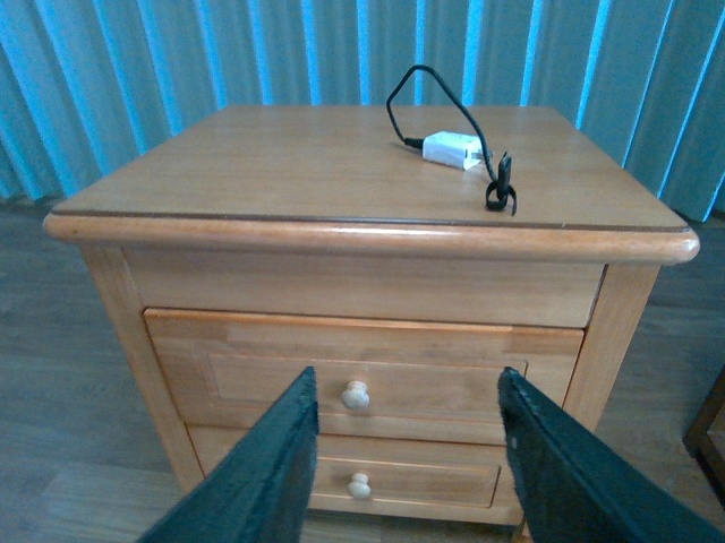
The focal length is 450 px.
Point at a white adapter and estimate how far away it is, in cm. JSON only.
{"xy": [454, 149], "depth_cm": 41.3}
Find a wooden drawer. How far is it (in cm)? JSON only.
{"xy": [421, 480], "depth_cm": 49.2}
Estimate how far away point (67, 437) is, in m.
0.79
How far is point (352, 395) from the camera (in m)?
0.39
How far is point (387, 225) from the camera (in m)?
0.32
